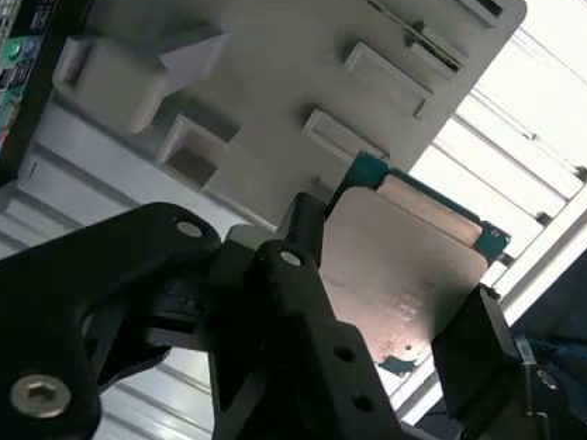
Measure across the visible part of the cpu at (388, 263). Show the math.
True span ~ 4.1 cm
Edge pixels: (325, 221), (456, 308)
Span in pixels = sqrt((456 - 325)**2 + (308 - 221)**2) = 157 px
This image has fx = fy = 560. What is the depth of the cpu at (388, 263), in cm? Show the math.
Distance from the camera = focal length * true span / span in pixels = 560 * 4.1 / 157 = 14.6 cm
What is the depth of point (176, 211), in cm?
10.7
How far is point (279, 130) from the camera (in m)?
0.362
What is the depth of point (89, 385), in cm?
6.5
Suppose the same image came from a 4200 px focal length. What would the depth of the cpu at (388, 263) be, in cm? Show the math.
Distance from the camera = focal length * true span / span in pixels = 4200 * 4.1 / 157 = 109.7 cm
